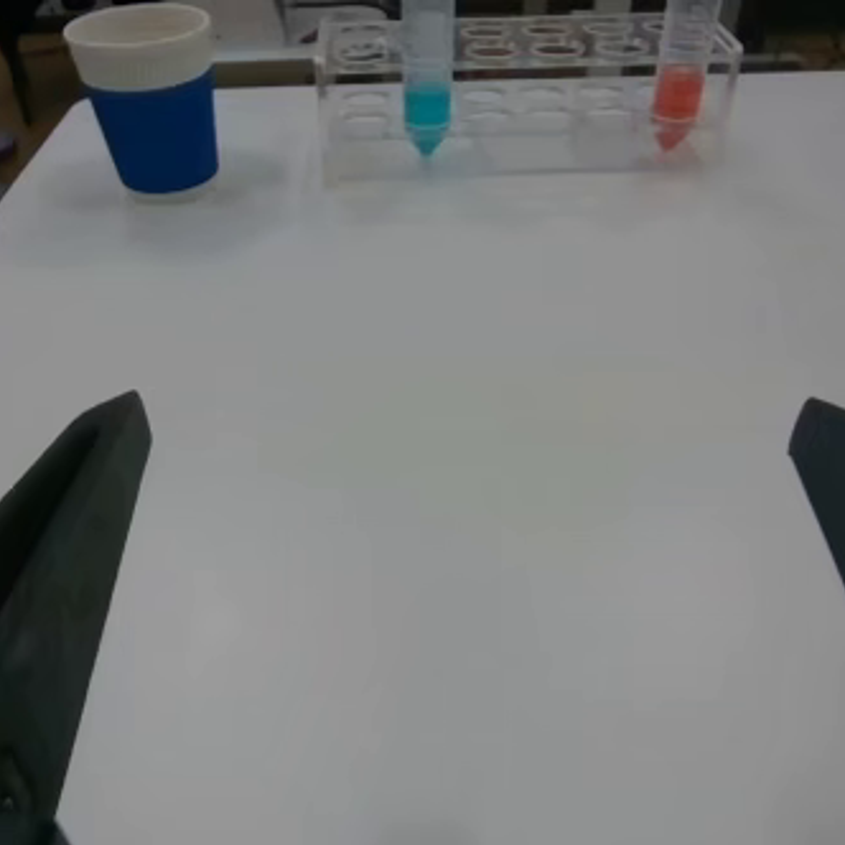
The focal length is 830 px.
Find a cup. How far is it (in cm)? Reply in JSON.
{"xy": [141, 47], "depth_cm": 41.2}
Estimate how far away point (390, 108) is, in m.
0.511
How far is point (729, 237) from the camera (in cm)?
44.1
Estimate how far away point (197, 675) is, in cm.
25.6
